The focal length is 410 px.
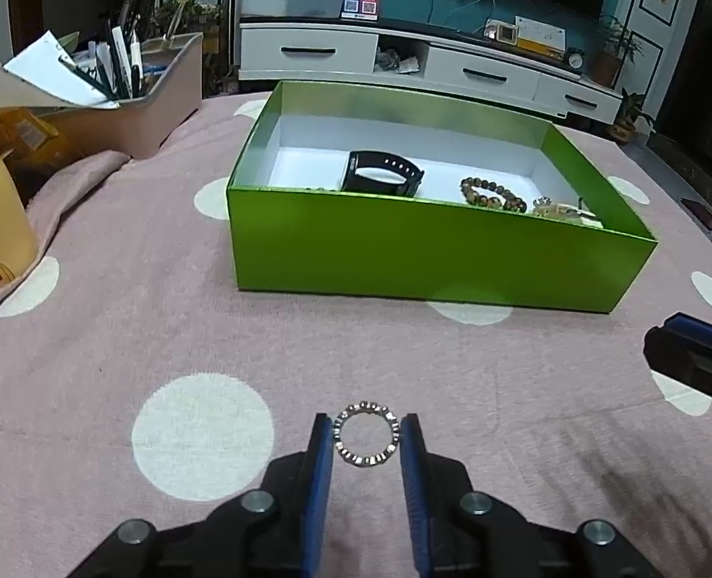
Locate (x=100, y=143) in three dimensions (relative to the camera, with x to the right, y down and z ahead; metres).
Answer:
(-0.260, -0.154, 0.339)

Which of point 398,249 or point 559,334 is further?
point 559,334

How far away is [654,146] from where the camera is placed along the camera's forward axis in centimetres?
224.7

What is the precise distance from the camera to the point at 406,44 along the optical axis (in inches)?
66.50

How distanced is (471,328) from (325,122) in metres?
0.245

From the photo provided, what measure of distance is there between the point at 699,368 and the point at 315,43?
1.839 meters

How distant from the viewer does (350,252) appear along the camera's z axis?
0.228m

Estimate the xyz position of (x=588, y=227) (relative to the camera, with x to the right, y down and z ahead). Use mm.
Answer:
(138, -39, 214)

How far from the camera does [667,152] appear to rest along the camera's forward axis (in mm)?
2142

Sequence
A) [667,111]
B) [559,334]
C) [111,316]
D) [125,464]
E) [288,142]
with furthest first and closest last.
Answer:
[667,111] → [288,142] → [559,334] → [111,316] → [125,464]

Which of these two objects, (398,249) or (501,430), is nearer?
(501,430)

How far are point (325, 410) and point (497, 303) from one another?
0.450 feet

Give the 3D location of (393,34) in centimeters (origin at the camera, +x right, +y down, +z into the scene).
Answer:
(16.0, -113.3, 155.1)

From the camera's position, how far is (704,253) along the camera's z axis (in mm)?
390

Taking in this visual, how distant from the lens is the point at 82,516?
0.441 ft

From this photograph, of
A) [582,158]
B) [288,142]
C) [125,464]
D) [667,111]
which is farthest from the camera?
[667,111]

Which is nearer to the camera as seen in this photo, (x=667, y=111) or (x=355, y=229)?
(x=355, y=229)

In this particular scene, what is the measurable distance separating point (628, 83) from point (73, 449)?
117.51 inches

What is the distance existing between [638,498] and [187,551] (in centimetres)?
22.9

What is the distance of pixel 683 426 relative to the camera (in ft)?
0.664

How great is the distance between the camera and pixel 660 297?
30.0 centimetres

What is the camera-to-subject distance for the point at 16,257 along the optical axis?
0.743 feet

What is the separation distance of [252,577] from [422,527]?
0.036 metres
